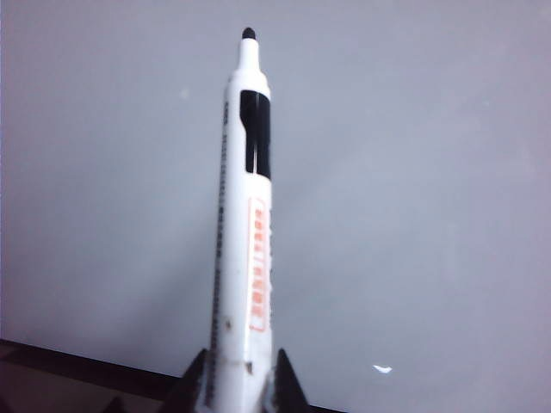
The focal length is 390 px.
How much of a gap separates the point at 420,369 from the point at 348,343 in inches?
2.86

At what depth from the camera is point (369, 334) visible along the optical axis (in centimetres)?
38.5

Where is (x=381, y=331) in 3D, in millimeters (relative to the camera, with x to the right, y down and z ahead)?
(98, 122, 378)

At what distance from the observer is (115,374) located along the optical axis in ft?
1.936

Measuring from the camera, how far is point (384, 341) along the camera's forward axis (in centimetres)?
38.3

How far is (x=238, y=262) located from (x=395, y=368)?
0.361 meters

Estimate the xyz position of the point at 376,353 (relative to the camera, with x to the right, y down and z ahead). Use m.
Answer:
(0.097, 0.149, 0.394)

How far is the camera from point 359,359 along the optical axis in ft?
1.334

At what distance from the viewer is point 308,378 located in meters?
0.446

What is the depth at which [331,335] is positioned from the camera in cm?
40.3

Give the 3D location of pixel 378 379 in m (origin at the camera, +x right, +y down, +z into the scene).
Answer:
(0.103, 0.182, 0.413)

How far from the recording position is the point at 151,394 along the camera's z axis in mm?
567

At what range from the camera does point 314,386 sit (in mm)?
450

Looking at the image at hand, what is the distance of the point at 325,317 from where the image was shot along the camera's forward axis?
0.393 metres
